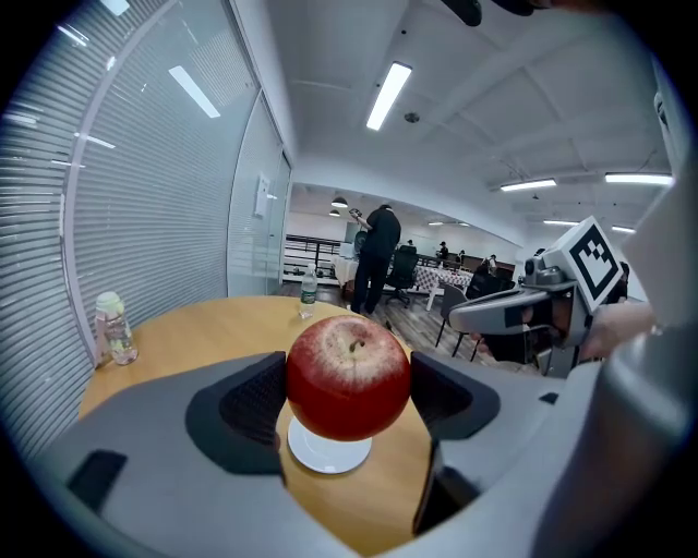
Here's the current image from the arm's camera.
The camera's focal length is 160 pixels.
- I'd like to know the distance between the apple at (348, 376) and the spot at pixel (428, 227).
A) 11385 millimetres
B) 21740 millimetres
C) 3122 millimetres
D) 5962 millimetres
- D
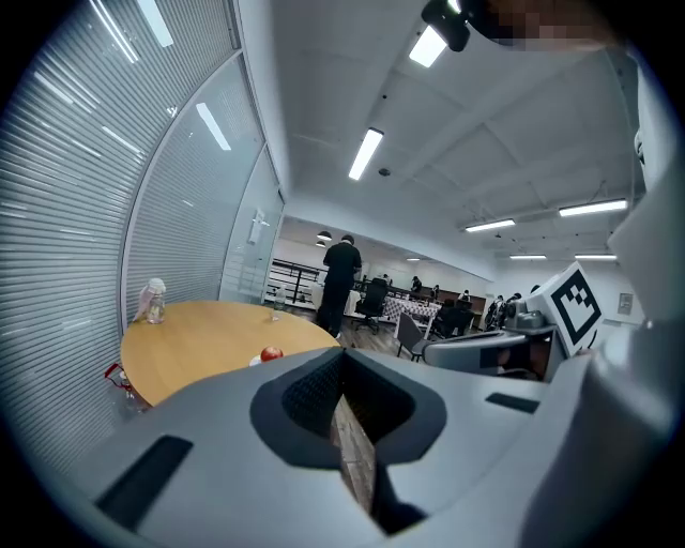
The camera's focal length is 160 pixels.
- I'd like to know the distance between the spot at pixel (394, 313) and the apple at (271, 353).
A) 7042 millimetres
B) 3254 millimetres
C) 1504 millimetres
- B
